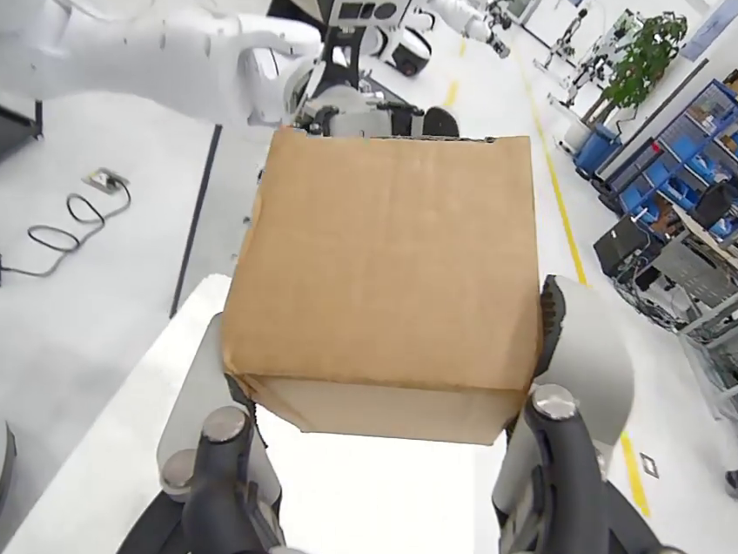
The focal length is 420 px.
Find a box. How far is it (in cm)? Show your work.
Location: (384, 302)
Edge pixels: (232, 282), (538, 291)
Span in pixels = sqrt((538 - 232)**2 + (291 - 282)**2) = 306 px
True span ~ 7.8 cm
Distance = focal length * true span / span in pixels = 420 * 7.8 / 306 = 10.7 cm
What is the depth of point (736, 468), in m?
2.745
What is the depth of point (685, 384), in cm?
310.3
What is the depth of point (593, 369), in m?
0.088
